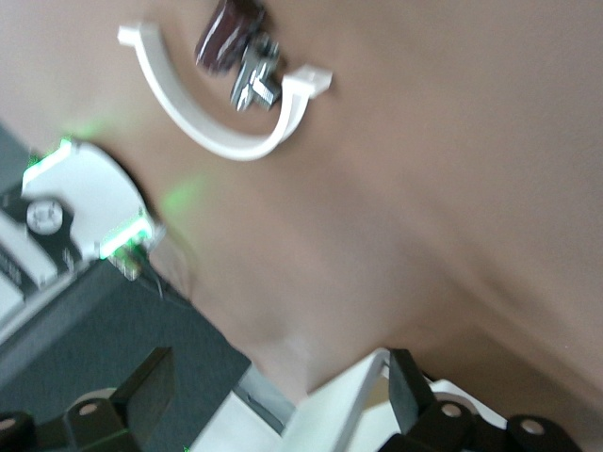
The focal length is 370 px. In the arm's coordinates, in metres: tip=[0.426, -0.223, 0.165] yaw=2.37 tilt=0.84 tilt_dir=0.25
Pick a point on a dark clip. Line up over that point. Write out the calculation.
Dark clip: at (232, 34)
Spot straight below the gripper: (406, 170)
Error right in the image ≈ -0.128 m
Error up in the image ≈ 0.082 m
Image right, in the arm's axes = (cos(yaw), sin(yaw)) = (cos(2.37), sin(2.37)) = (-0.717, 0.697)
Image up, in the arm's axes = (-sin(yaw), cos(yaw)) = (-0.697, -0.717)
Move = error right × image right + error up × image up = -0.128 × (-0.717, 0.697) + 0.082 × (-0.697, -0.717) = (0.035, -0.148) m
Target = tip + move = (0.426, -0.223) + (0.035, -0.148) = (0.461, -0.371) m
Length of the move = √(0.035² + (-0.148)²) = 0.152 m
Lined up before moving (within 0.02 m)? 0.152 ≥ 0.02, so no
